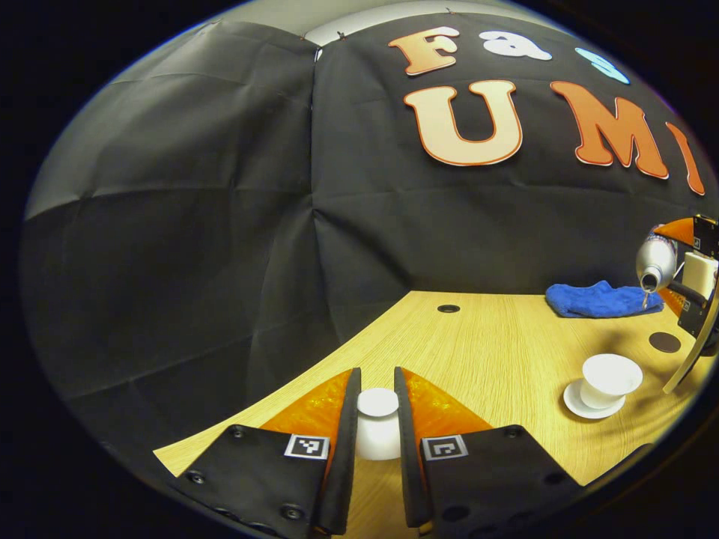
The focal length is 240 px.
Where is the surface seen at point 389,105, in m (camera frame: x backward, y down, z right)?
(-0.580, -0.586, 0.082)

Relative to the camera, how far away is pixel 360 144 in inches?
25.56

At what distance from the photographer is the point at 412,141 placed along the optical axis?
0.589 m

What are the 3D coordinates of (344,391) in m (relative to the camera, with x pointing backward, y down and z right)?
(-0.113, 0.074, -0.009)

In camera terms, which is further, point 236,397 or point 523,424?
point 236,397

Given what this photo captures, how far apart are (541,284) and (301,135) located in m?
0.872

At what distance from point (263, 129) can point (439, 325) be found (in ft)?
2.305

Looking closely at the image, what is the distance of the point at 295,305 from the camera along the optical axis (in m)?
0.650

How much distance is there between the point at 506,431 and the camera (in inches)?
2.21

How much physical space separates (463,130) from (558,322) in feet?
1.953

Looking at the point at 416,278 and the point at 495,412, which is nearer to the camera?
the point at 495,412

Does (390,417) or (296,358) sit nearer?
(390,417)

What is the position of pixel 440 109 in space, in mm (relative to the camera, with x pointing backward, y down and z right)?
(-516, -527, 223)

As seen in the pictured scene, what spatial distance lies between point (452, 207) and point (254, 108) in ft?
2.059

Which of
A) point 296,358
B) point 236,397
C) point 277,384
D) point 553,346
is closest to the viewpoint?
point 553,346

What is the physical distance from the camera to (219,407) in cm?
39.3

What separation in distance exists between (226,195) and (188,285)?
23.2 centimetres

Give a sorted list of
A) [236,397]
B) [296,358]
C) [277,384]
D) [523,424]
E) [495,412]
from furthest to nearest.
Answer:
[296,358], [277,384], [236,397], [495,412], [523,424]

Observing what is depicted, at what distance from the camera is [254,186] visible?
1.681 ft

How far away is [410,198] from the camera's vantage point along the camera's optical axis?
0.643 metres

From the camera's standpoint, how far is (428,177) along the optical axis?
1.975 ft

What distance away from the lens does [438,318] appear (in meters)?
0.505

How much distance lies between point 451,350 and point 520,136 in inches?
23.91
